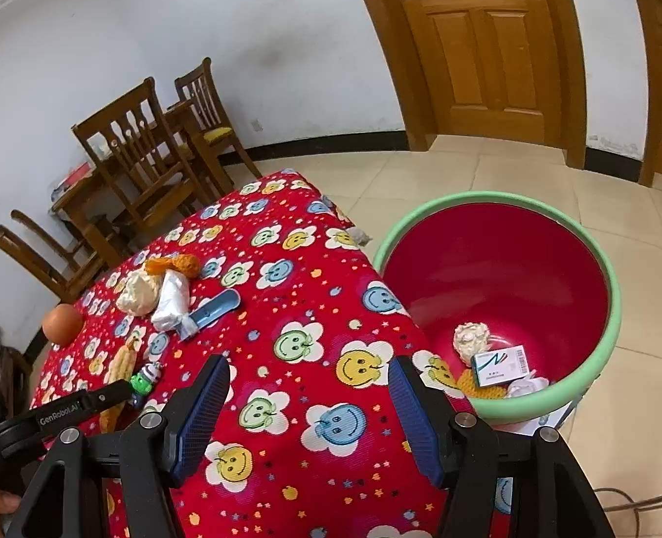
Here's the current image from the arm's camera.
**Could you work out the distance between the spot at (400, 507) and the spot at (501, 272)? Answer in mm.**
The segment joining the spot at (400, 507) and the spot at (501, 272) has a length of 317 millimeters.

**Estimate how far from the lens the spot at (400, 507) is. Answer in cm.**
The camera sees the spot at (400, 507) at a depth of 11.4 centimeters.

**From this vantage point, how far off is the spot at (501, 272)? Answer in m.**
The camera is separated from the spot at (501, 272) by 0.345 meters.

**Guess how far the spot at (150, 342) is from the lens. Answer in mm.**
The spot at (150, 342) appears at a camera distance of 270 millimeters.

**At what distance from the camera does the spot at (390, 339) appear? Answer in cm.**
In camera coordinates, the spot at (390, 339) has a depth of 19.2 centimeters.

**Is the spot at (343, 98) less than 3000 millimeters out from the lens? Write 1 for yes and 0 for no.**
1

